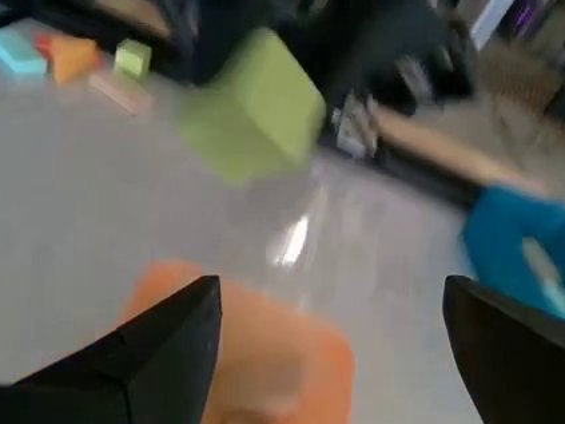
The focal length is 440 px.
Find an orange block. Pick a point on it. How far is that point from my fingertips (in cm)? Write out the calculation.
Where the fingertips would meet: at (327, 303), depth ≈ 10.9 cm
Orange block: at (71, 51), depth ≈ 45.0 cm
Forward = object depth - fingertip depth = 45.0 - 10.9 = 34.1 cm
Right of the fingertips ≈ -23.3 cm
Down from the fingertips ≈ -20.3 cm
Straight-line distance = sqrt(forward^2 + right^2 + down^2) = sqrt(34.1^2 + (-23.3)^2 + (-20.3)^2) = 46.0 cm
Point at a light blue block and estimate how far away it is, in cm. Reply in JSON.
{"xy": [12, 48], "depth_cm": 43.8}
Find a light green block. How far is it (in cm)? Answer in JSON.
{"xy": [131, 52], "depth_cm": 47.7}
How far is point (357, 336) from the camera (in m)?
0.353
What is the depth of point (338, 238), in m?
0.432
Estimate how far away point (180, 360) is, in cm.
7.9
